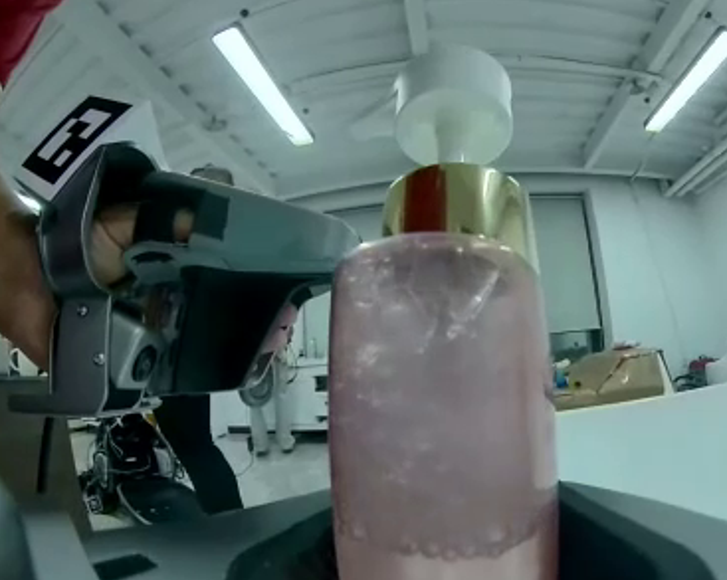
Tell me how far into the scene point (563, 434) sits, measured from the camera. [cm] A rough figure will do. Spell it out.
Fifty-six centimetres.
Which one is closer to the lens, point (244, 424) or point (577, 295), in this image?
Point (577, 295).
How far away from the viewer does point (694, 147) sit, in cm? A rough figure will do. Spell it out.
One hundred ninety-five centimetres.
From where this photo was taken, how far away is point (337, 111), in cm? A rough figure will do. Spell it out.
Two hundred seventy-three centimetres.
